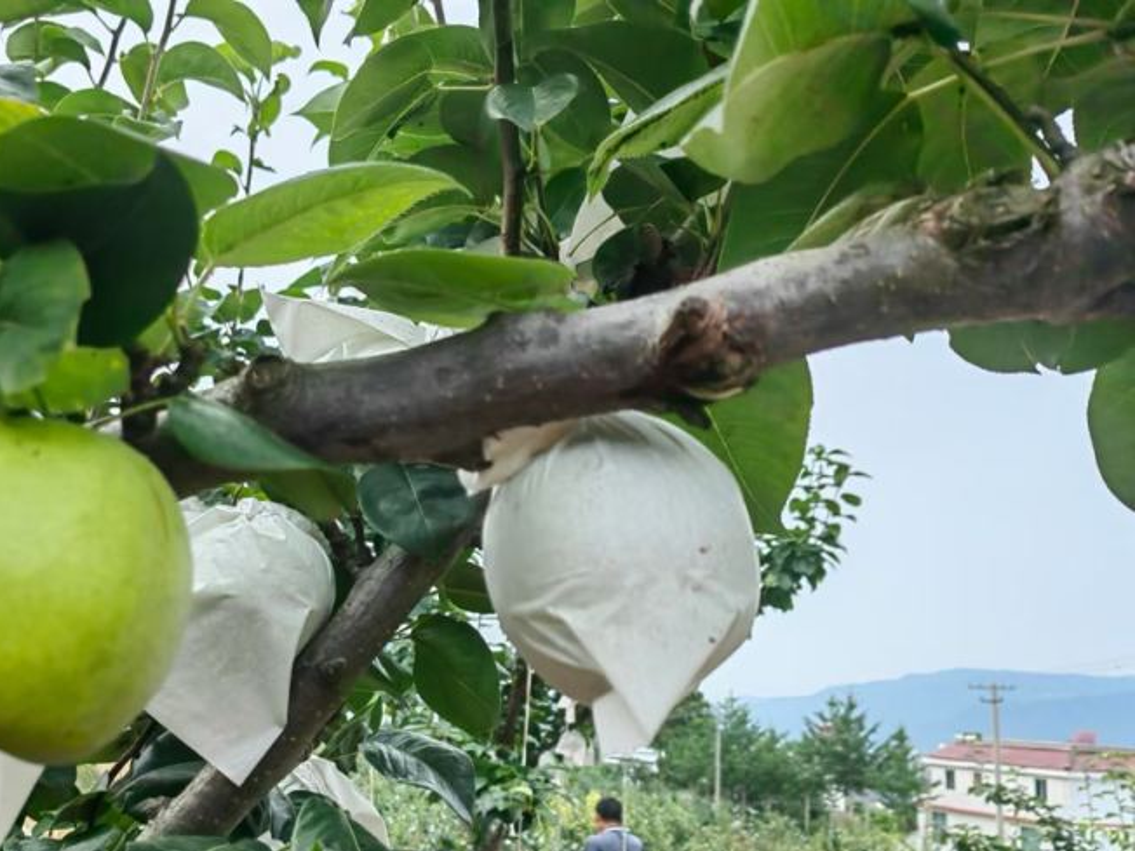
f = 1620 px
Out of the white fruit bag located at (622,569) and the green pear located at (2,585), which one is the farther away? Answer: The white fruit bag
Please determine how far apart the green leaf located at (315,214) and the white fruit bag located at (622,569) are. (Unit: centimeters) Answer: 14.6 centimeters
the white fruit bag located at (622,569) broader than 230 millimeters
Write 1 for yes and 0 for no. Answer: 0
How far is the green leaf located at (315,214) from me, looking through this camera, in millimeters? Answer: 502 millimeters
